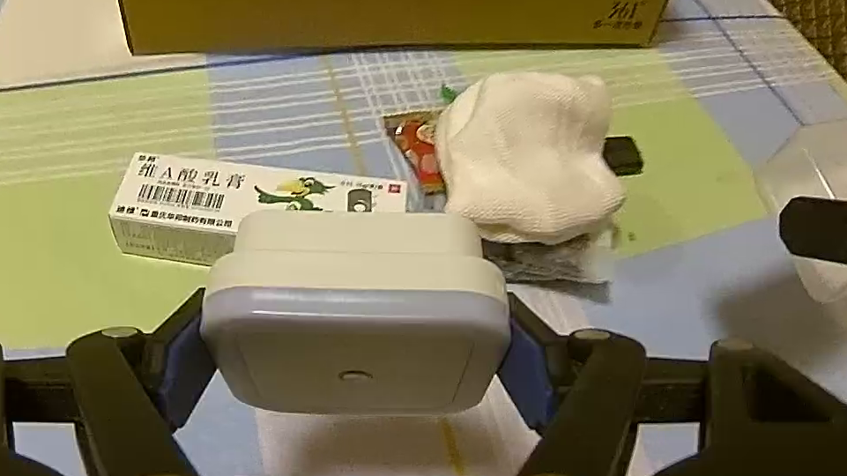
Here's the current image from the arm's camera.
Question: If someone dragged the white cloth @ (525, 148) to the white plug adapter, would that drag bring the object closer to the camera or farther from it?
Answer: Closer.

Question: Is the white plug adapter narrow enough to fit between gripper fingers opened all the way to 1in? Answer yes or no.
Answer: No.

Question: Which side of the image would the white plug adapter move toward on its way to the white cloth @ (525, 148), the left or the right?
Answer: Right.

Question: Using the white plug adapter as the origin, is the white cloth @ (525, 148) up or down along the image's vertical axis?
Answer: Up.

